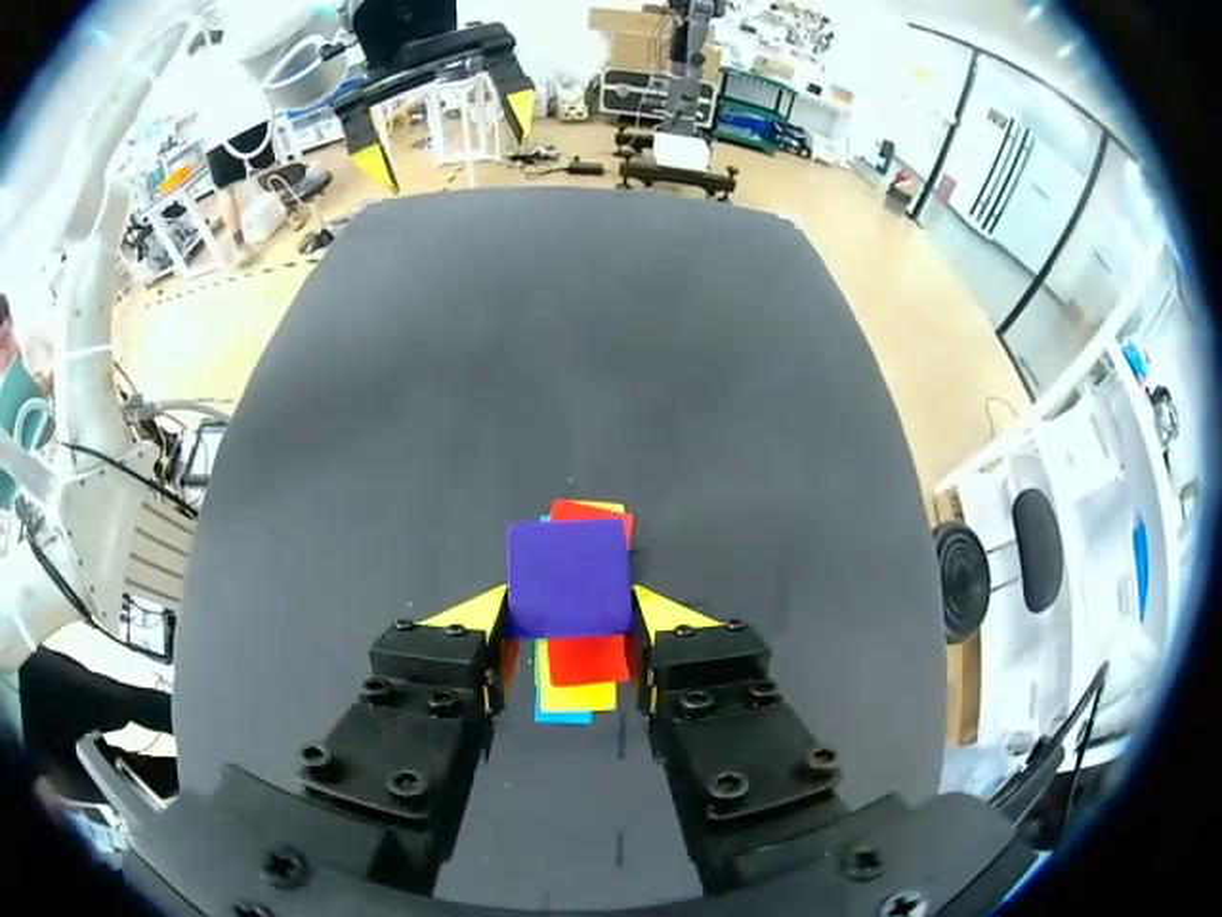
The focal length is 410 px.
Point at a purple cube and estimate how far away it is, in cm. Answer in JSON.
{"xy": [569, 581], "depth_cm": 9.1}
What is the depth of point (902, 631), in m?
0.223
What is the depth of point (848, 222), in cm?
213.0
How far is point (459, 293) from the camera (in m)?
0.370
